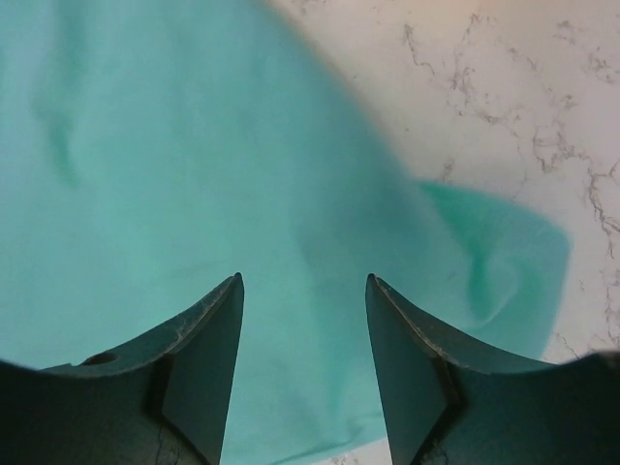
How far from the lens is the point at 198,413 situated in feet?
0.292

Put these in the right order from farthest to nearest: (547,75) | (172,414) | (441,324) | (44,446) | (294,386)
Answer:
(294,386), (547,75), (441,324), (172,414), (44,446)

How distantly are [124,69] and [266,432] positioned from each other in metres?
0.228

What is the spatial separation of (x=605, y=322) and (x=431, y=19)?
0.544 ft

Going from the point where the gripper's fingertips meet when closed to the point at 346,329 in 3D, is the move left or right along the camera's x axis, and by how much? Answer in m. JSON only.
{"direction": "right", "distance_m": 0.022}

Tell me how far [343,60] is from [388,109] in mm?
35

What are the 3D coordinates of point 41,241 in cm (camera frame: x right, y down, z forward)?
(-17.3, 0.5, 24.3)

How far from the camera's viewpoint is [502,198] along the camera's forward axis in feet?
0.594

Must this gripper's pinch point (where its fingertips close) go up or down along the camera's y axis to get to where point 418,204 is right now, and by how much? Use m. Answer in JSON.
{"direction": "up", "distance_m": 0.035}

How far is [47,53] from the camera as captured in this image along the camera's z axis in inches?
9.20

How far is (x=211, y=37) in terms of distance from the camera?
8.22 inches

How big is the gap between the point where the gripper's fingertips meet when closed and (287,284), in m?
0.059

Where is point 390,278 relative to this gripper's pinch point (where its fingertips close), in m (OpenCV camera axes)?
(0.044, 0.002, 0.046)

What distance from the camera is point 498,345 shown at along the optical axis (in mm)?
183

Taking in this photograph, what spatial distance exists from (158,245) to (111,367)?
16.9cm

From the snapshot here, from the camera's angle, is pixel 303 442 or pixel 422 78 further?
pixel 303 442

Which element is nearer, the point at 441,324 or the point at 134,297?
the point at 441,324

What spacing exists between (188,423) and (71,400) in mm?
41

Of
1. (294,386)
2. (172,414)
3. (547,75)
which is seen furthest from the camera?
(294,386)

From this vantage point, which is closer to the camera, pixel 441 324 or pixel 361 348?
pixel 441 324

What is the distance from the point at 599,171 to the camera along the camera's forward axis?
0.563 feet

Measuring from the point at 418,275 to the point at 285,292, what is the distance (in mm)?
71

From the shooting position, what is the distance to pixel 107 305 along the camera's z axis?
234mm

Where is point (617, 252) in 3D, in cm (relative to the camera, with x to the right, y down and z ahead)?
(14.2, 0.9, 17.1)

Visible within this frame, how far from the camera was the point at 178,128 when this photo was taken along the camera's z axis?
217mm

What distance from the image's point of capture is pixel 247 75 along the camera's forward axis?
0.206m

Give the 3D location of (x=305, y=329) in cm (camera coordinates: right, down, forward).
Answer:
(-0.1, 5.2, 20.5)
